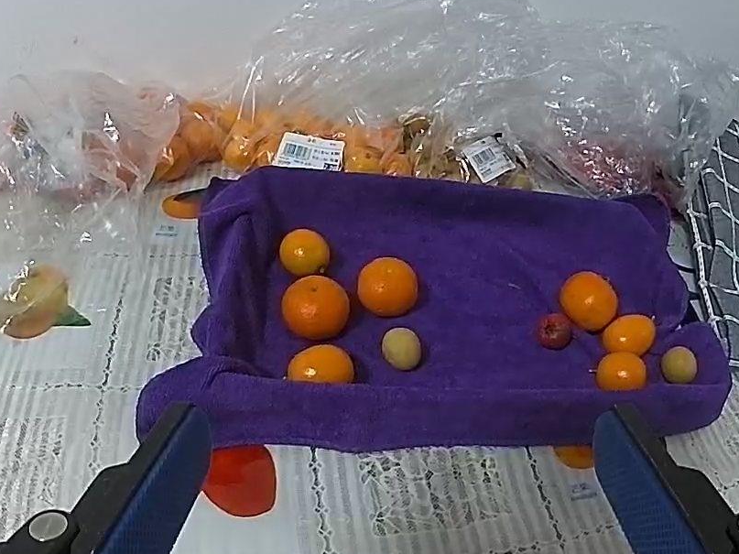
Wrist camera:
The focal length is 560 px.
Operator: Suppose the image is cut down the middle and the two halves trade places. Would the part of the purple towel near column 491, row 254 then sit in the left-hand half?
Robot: yes
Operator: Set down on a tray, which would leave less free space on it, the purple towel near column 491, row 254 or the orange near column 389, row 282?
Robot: the purple towel
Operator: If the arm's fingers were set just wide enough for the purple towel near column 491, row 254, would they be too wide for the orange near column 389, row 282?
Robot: yes
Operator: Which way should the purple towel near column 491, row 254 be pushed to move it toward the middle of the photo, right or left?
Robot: left
